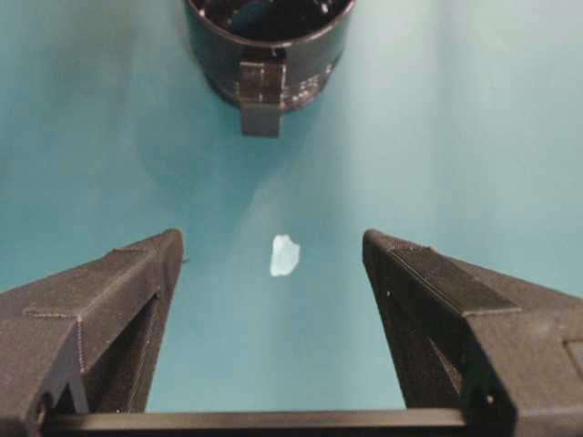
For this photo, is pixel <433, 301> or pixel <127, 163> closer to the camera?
Pixel <433, 301>.
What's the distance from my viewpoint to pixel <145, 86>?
~0.269 m.
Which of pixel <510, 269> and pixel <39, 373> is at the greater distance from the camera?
Pixel <510, 269>.
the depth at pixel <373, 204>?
~0.260 m.
